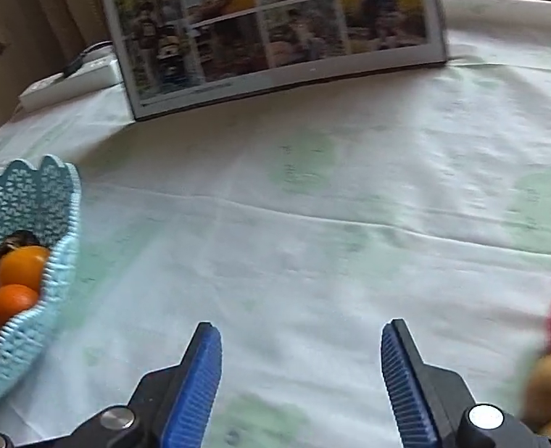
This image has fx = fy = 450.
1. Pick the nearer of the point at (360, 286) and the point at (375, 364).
point at (375, 364)
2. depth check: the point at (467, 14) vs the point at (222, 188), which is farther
point at (467, 14)
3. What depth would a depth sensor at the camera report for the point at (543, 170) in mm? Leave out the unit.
221
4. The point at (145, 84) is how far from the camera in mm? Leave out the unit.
396
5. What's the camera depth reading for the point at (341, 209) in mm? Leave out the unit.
246
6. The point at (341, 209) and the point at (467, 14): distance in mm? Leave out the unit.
271
